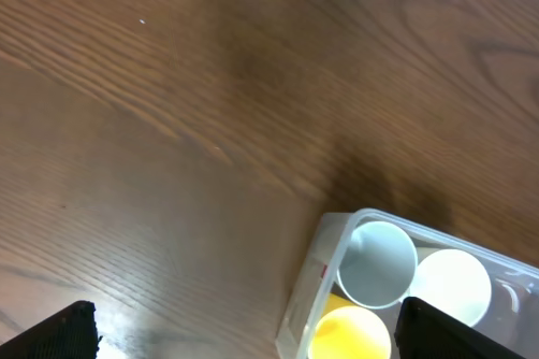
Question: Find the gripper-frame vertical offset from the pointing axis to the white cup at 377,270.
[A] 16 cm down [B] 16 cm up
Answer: A

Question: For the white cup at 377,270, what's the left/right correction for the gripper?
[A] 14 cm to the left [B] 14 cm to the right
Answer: B

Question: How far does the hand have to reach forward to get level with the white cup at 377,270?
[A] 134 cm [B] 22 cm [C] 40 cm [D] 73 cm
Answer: B

